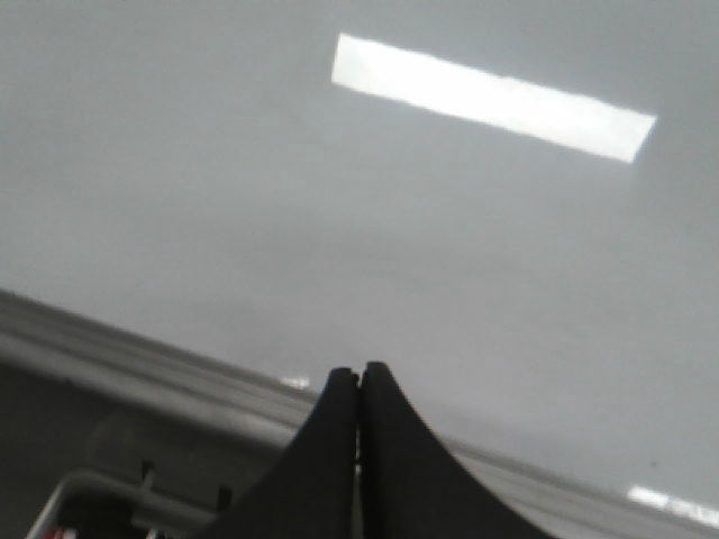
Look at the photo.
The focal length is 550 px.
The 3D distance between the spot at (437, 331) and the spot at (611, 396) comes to 5.8 centimeters.
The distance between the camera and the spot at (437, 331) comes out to 17.6 centimeters.
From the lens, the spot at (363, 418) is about 9.3 centimeters away.
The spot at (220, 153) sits 18.0 centimeters from the camera.
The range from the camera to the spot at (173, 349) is 17.1 centimeters.
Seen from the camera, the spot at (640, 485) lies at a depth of 17.2 centimeters.
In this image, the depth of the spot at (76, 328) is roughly 17.1 centimeters.
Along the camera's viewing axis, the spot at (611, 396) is 17.5 centimeters out.
